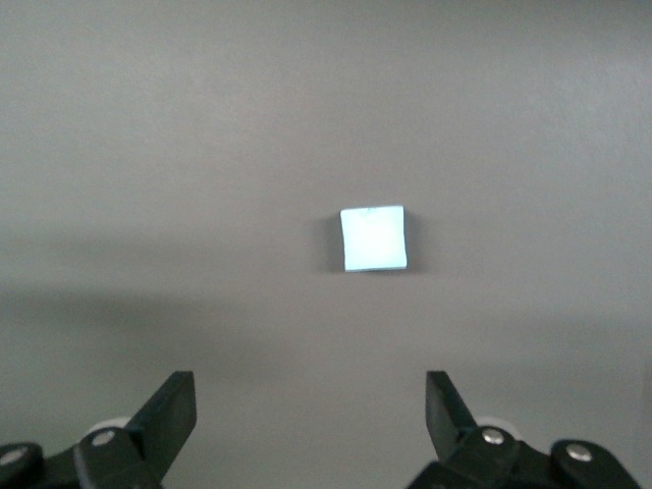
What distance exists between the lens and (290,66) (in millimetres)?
419

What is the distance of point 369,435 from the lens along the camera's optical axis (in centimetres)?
46.7

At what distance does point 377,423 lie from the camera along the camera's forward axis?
46.5cm

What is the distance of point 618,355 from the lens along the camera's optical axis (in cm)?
43.4

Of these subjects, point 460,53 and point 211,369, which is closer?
point 460,53

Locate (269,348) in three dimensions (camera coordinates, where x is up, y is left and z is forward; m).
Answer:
(-0.121, 0.069, 0.462)

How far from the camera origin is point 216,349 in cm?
46.7

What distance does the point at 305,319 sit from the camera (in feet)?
1.491

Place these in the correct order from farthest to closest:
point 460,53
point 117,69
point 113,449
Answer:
point 117,69 → point 460,53 → point 113,449

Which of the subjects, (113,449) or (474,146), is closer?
(113,449)

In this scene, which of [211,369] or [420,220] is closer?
[420,220]

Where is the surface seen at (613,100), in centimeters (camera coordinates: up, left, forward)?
(15.0, -29.3, 40.1)

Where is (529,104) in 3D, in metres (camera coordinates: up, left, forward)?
(0.148, -0.209, 0.407)

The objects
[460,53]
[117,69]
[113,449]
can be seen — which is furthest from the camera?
[117,69]

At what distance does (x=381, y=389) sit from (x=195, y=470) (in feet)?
0.842

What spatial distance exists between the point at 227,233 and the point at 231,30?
0.719 feet

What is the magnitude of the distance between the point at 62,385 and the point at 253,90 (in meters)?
0.429

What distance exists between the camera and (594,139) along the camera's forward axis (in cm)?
40.7

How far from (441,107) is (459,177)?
7.6 cm

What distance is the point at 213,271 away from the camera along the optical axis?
45.5 cm

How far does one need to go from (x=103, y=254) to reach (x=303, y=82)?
304mm

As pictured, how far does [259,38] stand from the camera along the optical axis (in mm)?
417

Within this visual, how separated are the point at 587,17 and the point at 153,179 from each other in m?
0.487
